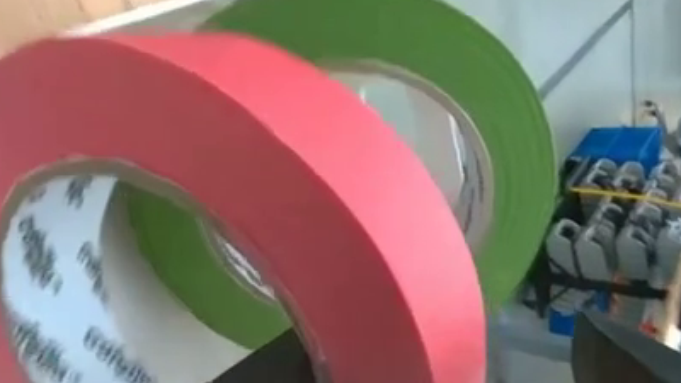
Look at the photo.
**Question:** If the green tape seen at (344,17) and the red tape roll seen at (203,111) were accidentally swapped, on which side of the green tape seen at (344,17) would the red tape roll seen at (203,111) then be, left or right?
**Answer:** right

**Question:** If the red tape roll seen at (203,111) gets picked up only if it is not farther from the camera than the green tape seen at (344,17), does the red tape roll seen at (203,111) get picked up?
**Answer:** yes

**Question:** Does nudging the green tape seen at (344,17) toward the right edge of the picture mean closing in on the red tape roll seen at (203,111) sideways?
**Answer:** no

**Question:** Rejecting the object shown lower in the frame, which of the red tape roll seen at (203,111) or the green tape seen at (344,17) would be chosen?
**Answer:** the green tape

